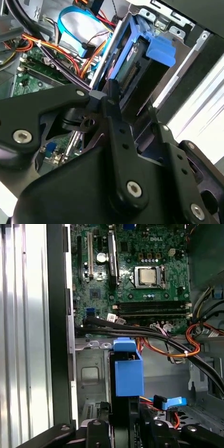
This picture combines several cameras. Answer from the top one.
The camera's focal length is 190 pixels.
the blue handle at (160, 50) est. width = 1.8 cm
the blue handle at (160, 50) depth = 12.0 cm
